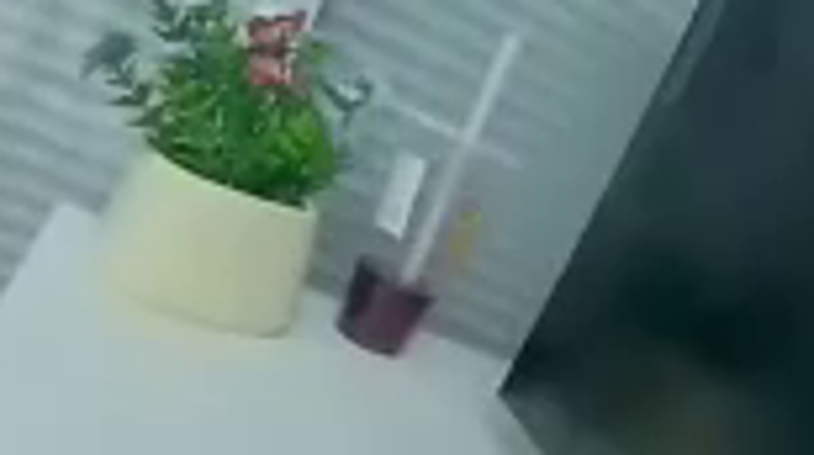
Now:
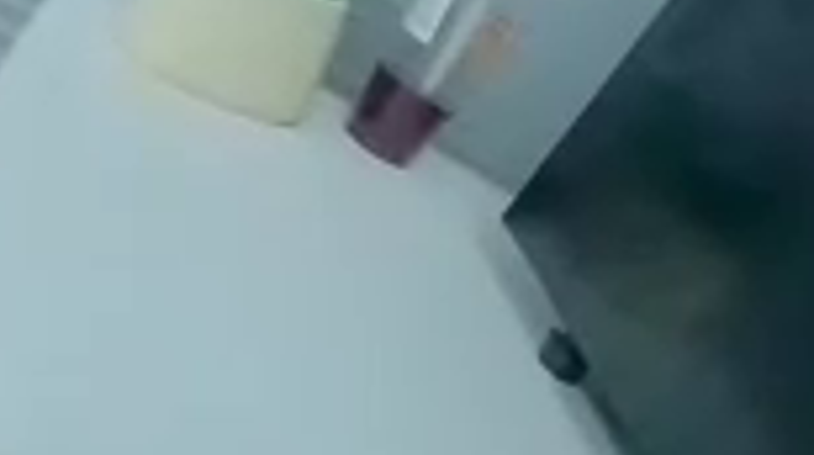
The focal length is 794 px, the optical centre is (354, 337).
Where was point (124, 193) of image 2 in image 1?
[118, 425]
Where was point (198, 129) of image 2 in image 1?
[189, 349]
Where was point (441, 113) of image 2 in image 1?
[424, 299]
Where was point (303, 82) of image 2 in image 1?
[286, 292]
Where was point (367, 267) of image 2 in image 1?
out of view
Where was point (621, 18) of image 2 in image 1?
[588, 174]
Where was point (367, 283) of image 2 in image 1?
out of view
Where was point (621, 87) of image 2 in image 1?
[593, 246]
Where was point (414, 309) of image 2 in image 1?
out of view
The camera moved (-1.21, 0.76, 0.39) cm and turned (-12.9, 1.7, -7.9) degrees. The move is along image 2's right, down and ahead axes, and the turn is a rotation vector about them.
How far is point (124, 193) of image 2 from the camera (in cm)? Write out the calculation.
Match in image 1: (118, 425)
Lens distortion: small
With the camera's turn undone = (118, 425) rotated by (12.9, -1.7, 7.9) degrees = (93, 210)
Shift in x = 93 − 124 = -31 px
Pixels from centre = 93 − 354 = -261 px
Depth = (focal length × move right − pixels from centre × move ahead) / shift = (794 × (-1.21) − (-261) × 0.39) / (-31) = (-960.74 − (-101.79)) / (-31) = -858.95 / (-31) = 27.7 cm
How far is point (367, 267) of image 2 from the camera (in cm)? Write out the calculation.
Match in image 1: out of view, so can't triangulate
Depth by eye ≈ 35.8 cm
